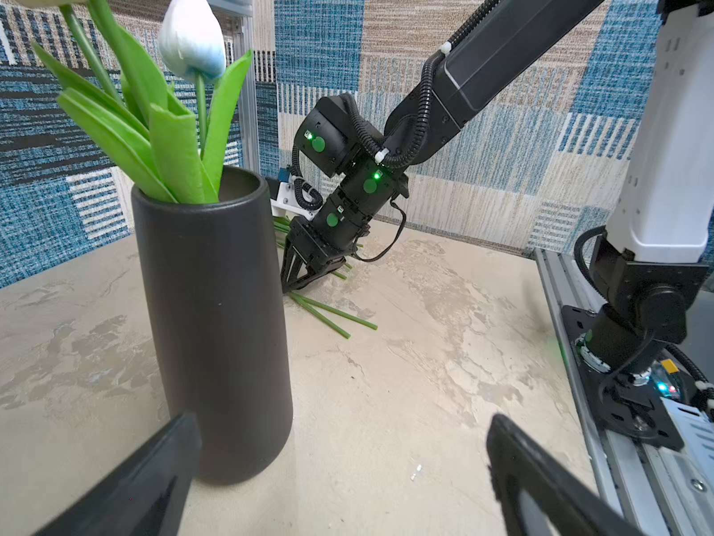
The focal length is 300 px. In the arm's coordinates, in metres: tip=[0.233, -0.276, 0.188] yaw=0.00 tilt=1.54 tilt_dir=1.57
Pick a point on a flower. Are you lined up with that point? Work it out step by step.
Flower: at (191, 45)
Going straight down, the gripper lands: below the image
Gap right in the image ~ -0.081 m
Gap up in the image ~ 0.134 m
Image right, in the arm's axes = (cos(yaw), sin(yaw)) = (cos(0.00), sin(0.00)) = (1.000, 0.000)
Image up, in the arm's axes = (-sin(yaw), cos(yaw)) = (0.000, 1.000)
Move = gap right * image right + gap up * image up = -0.081 * (1.000, 0.000) + 0.134 * (0.000, 1.000) = (-0.081, 0.134) m
Goal = tip + move = (0.233, -0.276) + (-0.081, 0.134) = (0.152, -0.142) m
Length of the move = sqrt((-0.081)**2 + 0.134**2) = 0.157 m
Lined up (within 0.02 m)? 0.157 >= 0.02, so no
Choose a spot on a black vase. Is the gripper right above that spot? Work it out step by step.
Black vase: at (209, 263)
Going straight down, the gripper lands: below the image
Gap right in the image ~ -0.064 m
Gap up in the image ~ 0.075 m
Image right, in the arm's axes = (cos(yaw), sin(yaw)) = (cos(0.00), sin(0.00)) = (1.000, 0.000)
Image up, in the arm's axes = (-sin(yaw), cos(yaw)) = (0.000, 1.000)
Move = gap right * image right + gap up * image up = -0.064 * (1.000, 0.000) + 0.075 * (0.000, 1.000) = (-0.064, 0.075) m
Goal = tip + move = (0.233, -0.276) + (-0.064, 0.075) = (0.169, -0.201) m
Length of the move = sqrt((-0.064)**2 + 0.075**2) = 0.099 m
Lined up (within 0.02 m)? 0.099 >= 0.02, so no
